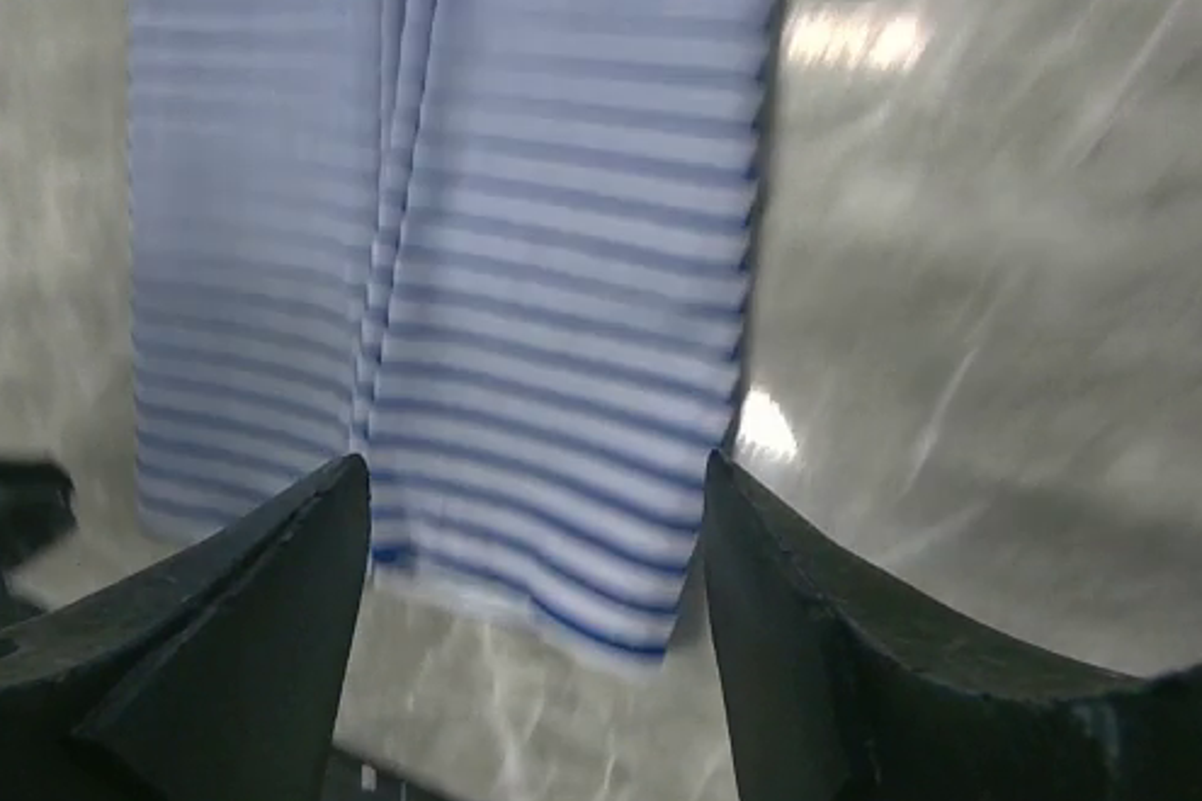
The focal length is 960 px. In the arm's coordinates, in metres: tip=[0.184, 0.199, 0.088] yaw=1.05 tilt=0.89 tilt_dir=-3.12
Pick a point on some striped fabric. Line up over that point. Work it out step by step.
Striped fabric: at (452, 25)
Where the gripper would land: (727, 409)
Gap right in the picture ≈ -0.073 m
Gap up in the picture ≈ 0.089 m
Picture right, in the arm's axes = (cos(yaw), sin(yaw)) = (cos(1.05), sin(1.05)) = (0.498, 0.867)
Picture up, in the arm's axes = (-sin(yaw), cos(yaw)) = (-0.867, 0.498)
Move = gap right * picture right + gap up * picture up = -0.073 * (0.498, 0.867) + 0.089 * (-0.867, 0.498) = (-0.114, -0.019) m
New position = tip + move = (0.184, 0.199) + (-0.114, -0.019) = (0.070, 0.180) m
Distance to move = sqrt((-0.114)^2 + (-0.019)^2) = 0.116 m
Lined up to begin with (within 0.02 m)? 0.116 >= 0.02, so no
